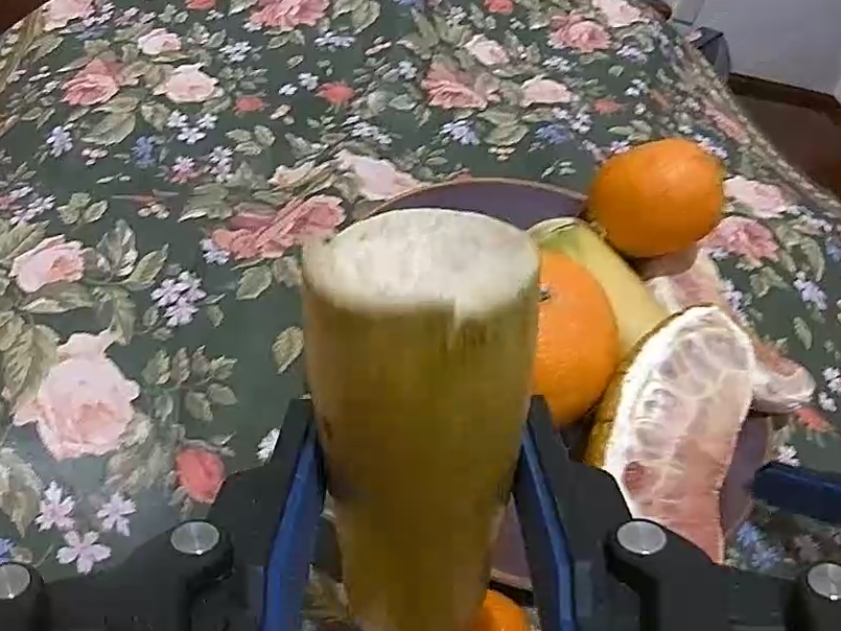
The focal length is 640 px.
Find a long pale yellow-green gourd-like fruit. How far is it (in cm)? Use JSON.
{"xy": [417, 299], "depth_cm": 8.4}
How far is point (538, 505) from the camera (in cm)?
8.9
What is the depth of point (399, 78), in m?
0.434
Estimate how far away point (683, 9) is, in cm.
167.9
